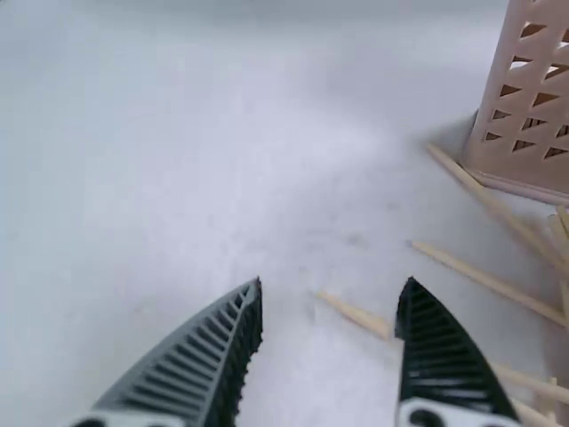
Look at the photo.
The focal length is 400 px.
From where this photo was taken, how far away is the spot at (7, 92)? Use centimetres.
37.4 cm

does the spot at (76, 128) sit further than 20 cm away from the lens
yes

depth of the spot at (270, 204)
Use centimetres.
24.8 cm

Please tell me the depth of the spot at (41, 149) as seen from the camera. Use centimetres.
31.6 cm

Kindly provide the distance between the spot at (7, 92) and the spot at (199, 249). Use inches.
11.1 in

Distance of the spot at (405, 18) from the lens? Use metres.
0.340 m

